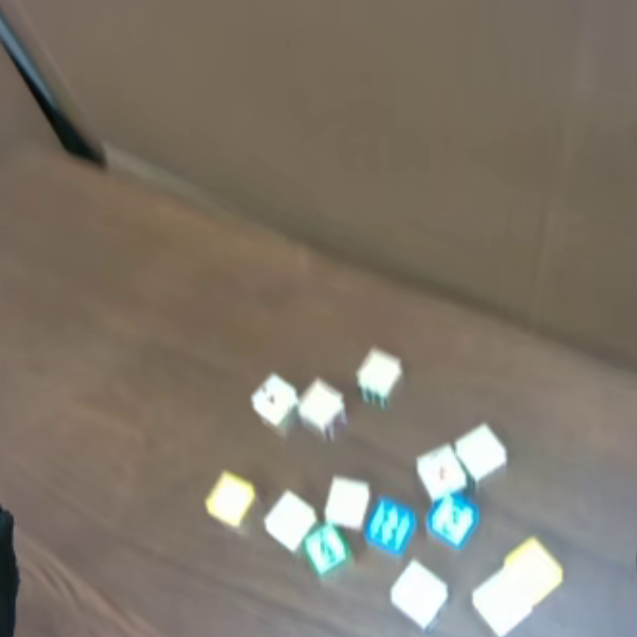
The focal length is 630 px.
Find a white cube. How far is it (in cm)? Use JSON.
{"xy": [417, 591], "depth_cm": 43.4}
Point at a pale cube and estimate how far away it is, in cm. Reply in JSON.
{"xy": [294, 516], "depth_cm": 48.0}
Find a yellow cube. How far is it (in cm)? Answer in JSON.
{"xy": [529, 558], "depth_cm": 43.4}
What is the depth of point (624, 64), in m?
0.345
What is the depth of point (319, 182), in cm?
61.7
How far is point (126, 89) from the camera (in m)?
0.720
